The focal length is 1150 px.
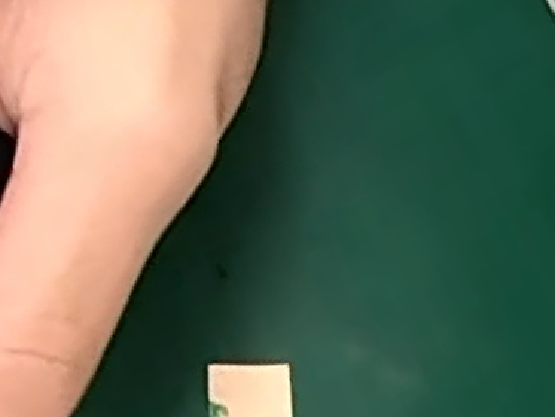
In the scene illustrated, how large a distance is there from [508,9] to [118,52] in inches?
5.01

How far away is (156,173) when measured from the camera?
166mm

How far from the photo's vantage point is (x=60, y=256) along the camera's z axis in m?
0.16

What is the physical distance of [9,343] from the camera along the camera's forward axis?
0.502ft

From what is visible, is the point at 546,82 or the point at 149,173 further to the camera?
the point at 546,82

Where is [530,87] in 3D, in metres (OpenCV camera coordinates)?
(0.056, -0.027, 0.257)

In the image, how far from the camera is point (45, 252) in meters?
0.16

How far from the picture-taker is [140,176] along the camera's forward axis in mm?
164

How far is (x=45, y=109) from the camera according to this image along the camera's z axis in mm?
164

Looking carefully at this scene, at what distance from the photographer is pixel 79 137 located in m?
0.16

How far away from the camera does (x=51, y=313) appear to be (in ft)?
0.51

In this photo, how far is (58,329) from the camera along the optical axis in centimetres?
15.6

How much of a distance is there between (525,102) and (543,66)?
0.01 meters

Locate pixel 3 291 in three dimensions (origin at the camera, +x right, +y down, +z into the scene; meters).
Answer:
(-0.037, 0.011, 0.156)

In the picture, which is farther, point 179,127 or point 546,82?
point 546,82

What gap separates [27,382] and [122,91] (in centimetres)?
4.3

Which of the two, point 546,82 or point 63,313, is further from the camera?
point 546,82

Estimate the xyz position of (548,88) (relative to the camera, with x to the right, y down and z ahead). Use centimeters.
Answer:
(6.0, -2.6, 25.6)

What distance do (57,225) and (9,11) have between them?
0.03m

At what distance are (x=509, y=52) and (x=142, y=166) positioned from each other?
123 millimetres
